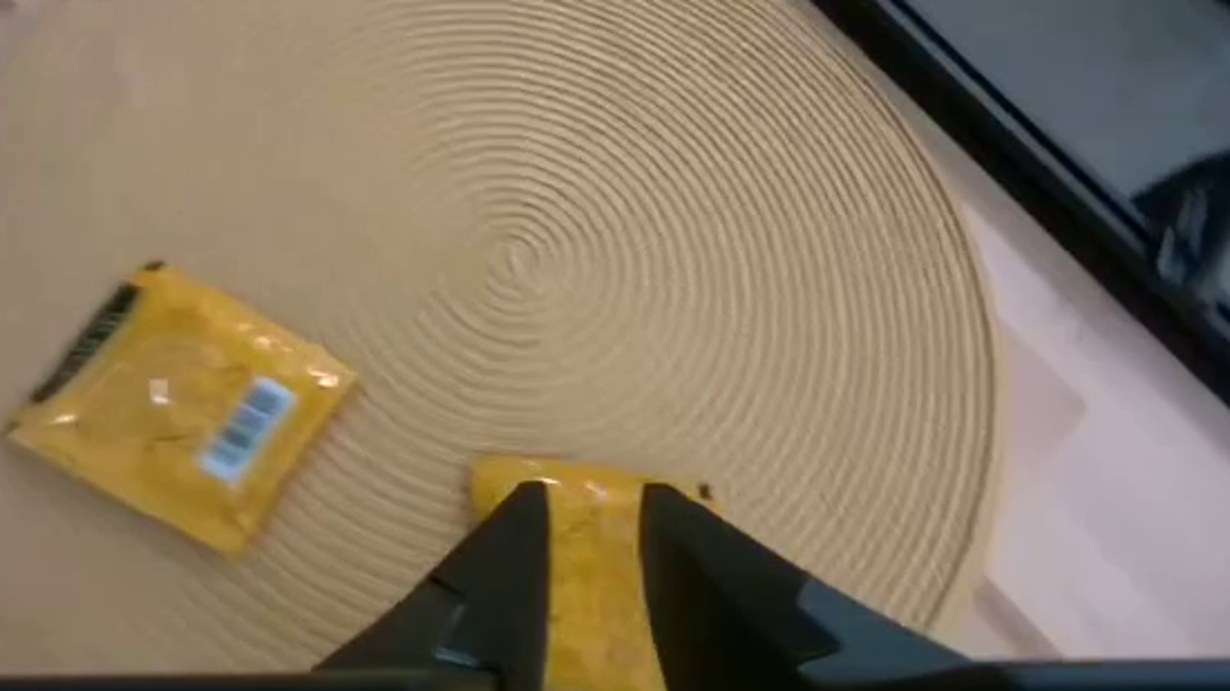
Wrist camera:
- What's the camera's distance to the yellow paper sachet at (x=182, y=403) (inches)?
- The depth is 8.0 in.
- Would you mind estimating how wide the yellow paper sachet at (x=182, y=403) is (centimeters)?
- The yellow paper sachet at (x=182, y=403): about 7.3 cm.
